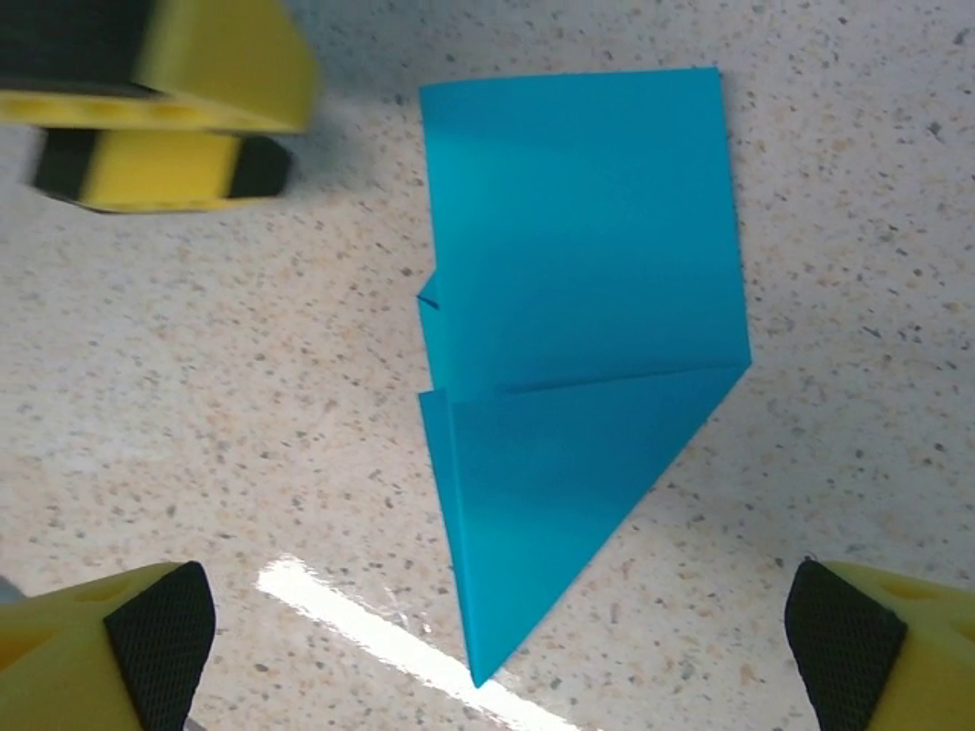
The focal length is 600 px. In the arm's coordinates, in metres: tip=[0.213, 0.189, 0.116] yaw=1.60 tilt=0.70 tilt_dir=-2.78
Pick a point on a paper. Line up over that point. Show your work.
Paper: at (584, 297)
Going straight down, the gripper lands at: (583, 539)
Offset right in the image ≈ 0.004 m
Offset up in the image ≈ 0.078 m
Image right, in the arm's axes = (cos(yaw), sin(yaw)) = (cos(1.60), sin(1.60)) = (-0.029, 1.000)
Image up, in the arm's axes = (-sin(yaw), cos(yaw)) = (-1.000, -0.029)
Move = offset right · image right + offset up · image up = 0.004 · (-0.029, 1.000) + 0.078 · (-1.000, -0.029) = (-0.078, 0.002) m
New position = tip + move = (0.213, 0.189) + (-0.078, 0.002) = (0.135, 0.191) m
Distance to move = √((-0.078)² + 0.002²) = 0.078 m
Lined up to begin with (within 0.02 m)? 0.078 ≥ 0.02, so no
